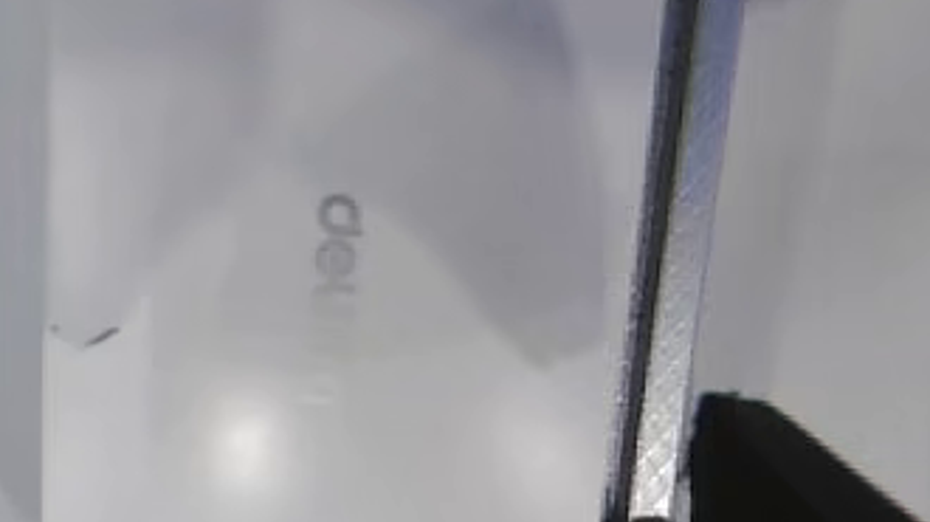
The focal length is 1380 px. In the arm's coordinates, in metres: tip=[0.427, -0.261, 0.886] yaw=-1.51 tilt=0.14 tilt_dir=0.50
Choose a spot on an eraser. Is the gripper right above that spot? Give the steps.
Eraser: at (348, 224)
Going straight down, the gripper lands at: (336, 361)
Offset right in the image ≈ 0.001 m
Offset up in the image ≈ 0.015 m
Image right, in the arm's axes = (cos(yaw), sin(yaw)) = (cos(-1.51), sin(-1.51)) = (0.061, -0.998)
Image up, in the arm's axes = (-sin(yaw), cos(yaw)) = (0.998, 0.061)
Move = offset right · image right + offset up · image up = 0.001 · (0.061, -0.998) + 0.015 · (0.998, 0.061) = (0.015, 0.000) m
Target = tip + move = (0.427, -0.261) + (0.015, 0.000) = (0.442, -0.261) m
Length of the move = √(0.015² + 0.000²) = 0.015 m
Lined up (within 0.02 m)? 0.015 < 0.02, so yes
